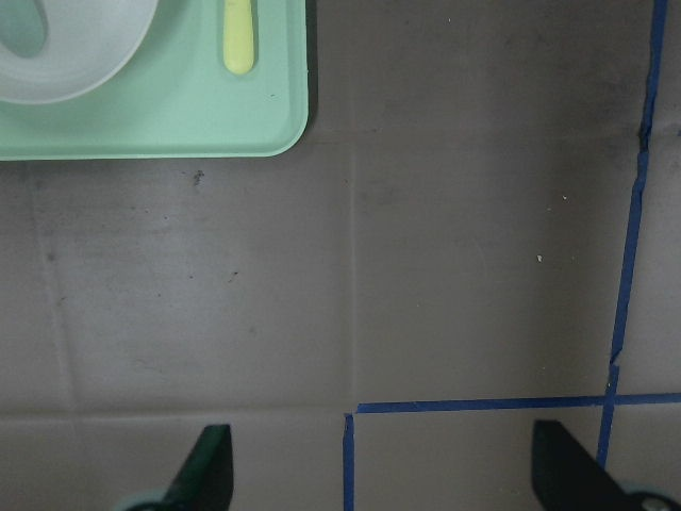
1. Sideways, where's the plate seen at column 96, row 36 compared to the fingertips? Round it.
Left: 19 centimeters
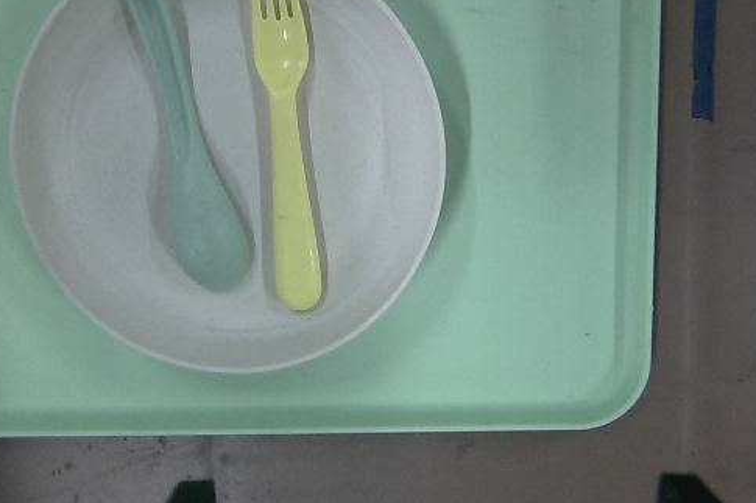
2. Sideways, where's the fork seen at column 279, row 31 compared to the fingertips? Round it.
Left: 6 centimeters
